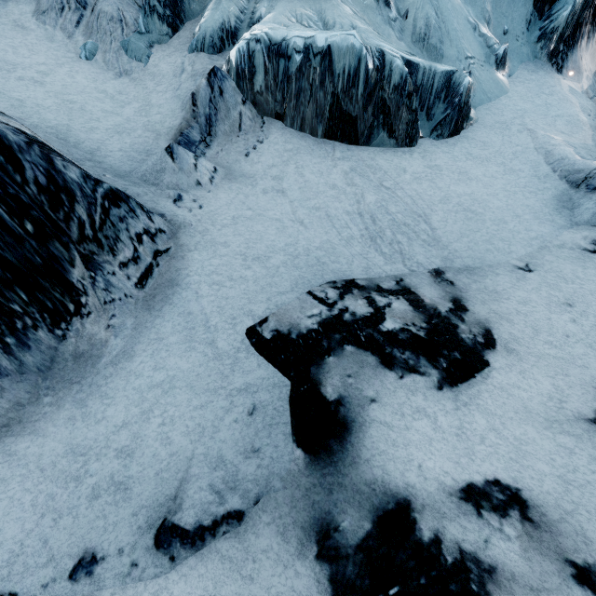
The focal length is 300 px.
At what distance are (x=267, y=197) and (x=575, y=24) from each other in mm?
10078

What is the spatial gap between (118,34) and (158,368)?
6392mm

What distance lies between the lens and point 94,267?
3.37 meters

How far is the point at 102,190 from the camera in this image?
3309mm

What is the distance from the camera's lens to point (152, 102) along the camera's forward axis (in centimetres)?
513

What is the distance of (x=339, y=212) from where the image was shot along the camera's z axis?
15.3ft

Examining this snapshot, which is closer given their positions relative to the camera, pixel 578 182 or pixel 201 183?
pixel 201 183

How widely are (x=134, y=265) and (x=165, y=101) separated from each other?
3384 mm

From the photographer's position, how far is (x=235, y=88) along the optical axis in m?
5.06

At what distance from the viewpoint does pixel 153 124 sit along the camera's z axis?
4.91 metres

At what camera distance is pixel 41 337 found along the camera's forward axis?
10.4 feet

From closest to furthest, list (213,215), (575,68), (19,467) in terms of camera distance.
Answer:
1. (19,467)
2. (213,215)
3. (575,68)

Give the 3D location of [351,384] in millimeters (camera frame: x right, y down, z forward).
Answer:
(551, 886, 3066)

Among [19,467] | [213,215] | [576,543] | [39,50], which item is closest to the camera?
[576,543]

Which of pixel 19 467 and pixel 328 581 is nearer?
pixel 328 581

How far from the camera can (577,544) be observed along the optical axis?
208cm

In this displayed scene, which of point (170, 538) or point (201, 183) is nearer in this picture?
point (170, 538)

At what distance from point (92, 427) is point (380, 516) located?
2801mm

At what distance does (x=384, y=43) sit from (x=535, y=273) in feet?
16.2

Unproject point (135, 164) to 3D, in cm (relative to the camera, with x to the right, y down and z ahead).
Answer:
(-241, -198, 443)

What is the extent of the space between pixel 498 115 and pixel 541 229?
345 centimetres

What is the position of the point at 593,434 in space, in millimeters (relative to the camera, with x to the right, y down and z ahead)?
(2620, 1209, 2641)

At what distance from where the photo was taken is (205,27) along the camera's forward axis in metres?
5.56
